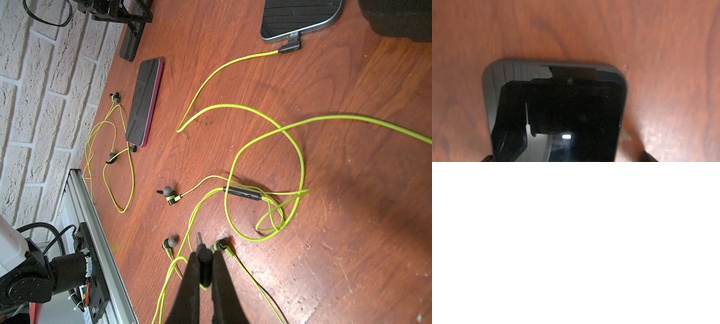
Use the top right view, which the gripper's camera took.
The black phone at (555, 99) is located 4 cm from the end effector's fingertips.
